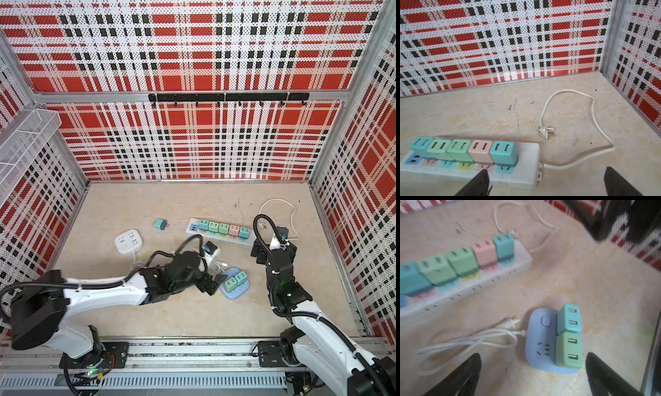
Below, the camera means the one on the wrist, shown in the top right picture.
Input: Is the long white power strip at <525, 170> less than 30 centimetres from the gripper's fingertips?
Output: Yes
